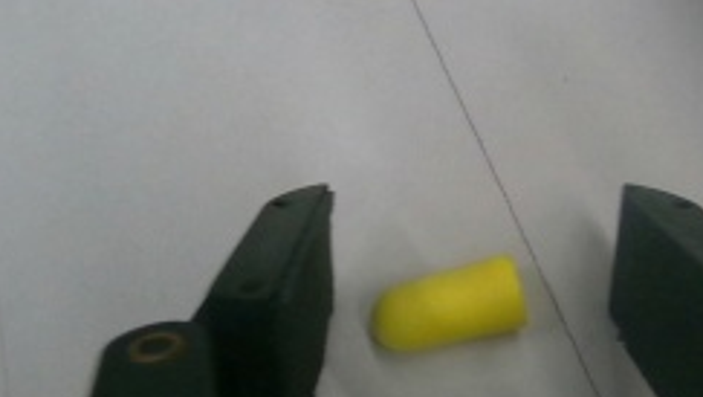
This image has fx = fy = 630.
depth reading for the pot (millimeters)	Not in view.
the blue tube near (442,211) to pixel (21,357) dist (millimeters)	Not in view.
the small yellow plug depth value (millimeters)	96
